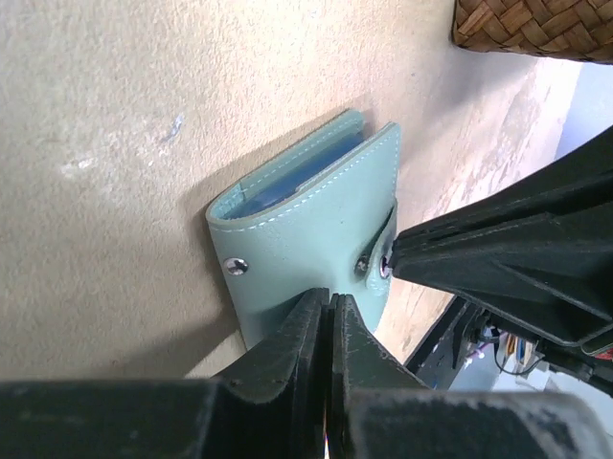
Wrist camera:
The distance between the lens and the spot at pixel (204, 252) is 12.1 cm.
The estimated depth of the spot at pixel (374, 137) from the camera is 14.1 cm.
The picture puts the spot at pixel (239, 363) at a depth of 8.4 cm.
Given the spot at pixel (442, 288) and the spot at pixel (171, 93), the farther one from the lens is the spot at pixel (442, 288).
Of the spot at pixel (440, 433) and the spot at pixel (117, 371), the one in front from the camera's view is the spot at pixel (440, 433).
